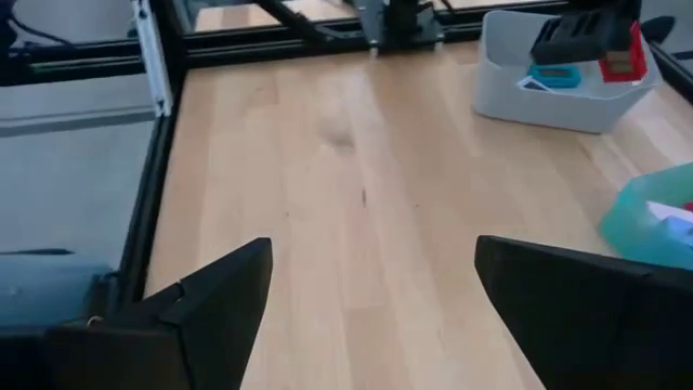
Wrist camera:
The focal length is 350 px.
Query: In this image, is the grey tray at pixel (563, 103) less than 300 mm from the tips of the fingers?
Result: No.
